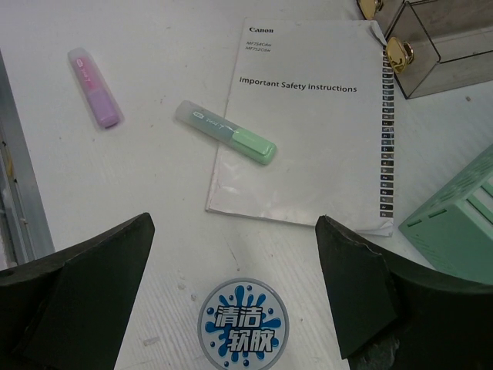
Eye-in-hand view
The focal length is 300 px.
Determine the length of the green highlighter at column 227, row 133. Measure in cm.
11.9
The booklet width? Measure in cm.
18.2
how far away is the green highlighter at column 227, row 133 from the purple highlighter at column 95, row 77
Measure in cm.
17.5
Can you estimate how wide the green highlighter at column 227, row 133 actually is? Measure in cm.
2.3
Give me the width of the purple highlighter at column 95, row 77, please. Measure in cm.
2.6
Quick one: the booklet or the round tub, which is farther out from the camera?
booklet
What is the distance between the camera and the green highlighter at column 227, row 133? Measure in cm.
31.2
